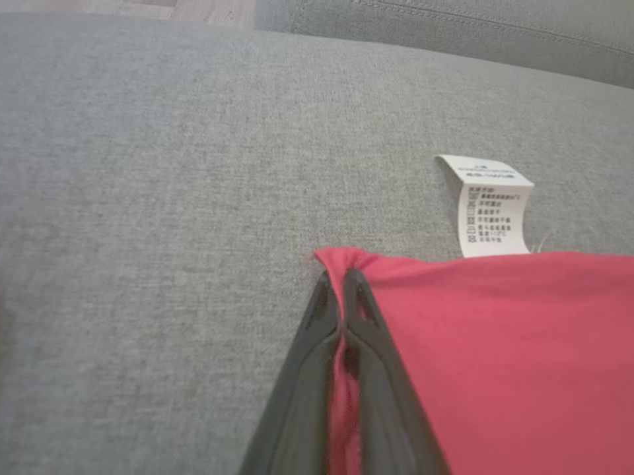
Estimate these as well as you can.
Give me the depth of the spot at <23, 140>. 123 mm
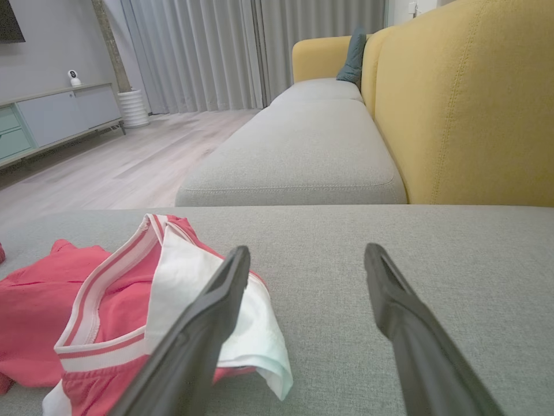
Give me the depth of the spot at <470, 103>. 454 mm
